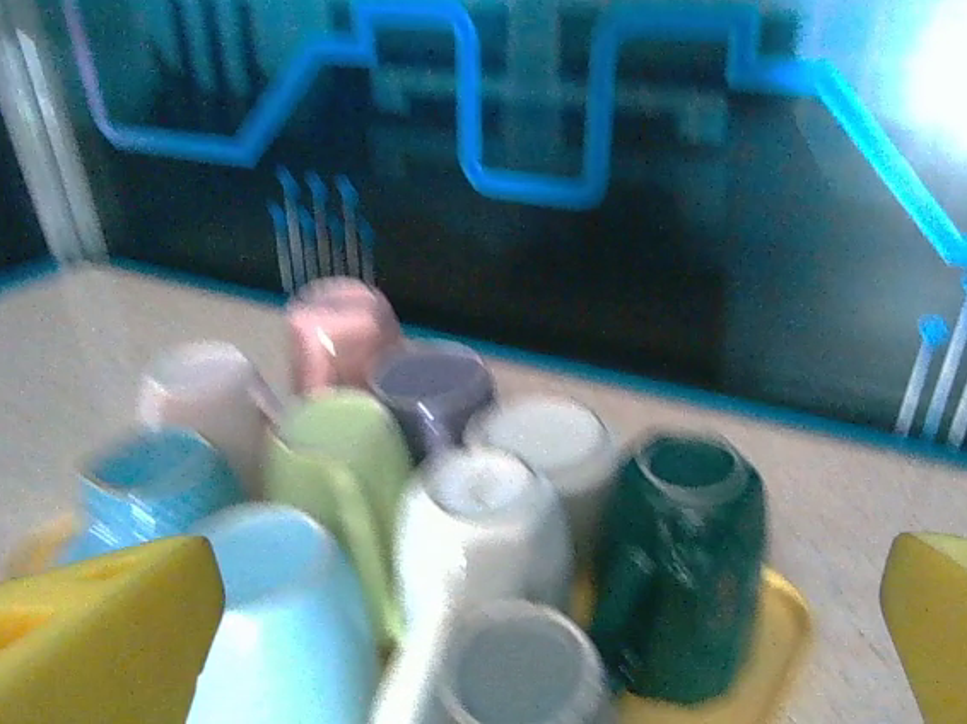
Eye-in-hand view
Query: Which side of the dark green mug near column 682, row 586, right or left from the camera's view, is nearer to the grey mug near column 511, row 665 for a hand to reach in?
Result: Left.
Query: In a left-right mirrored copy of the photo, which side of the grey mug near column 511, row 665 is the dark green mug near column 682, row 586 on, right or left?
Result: Left.
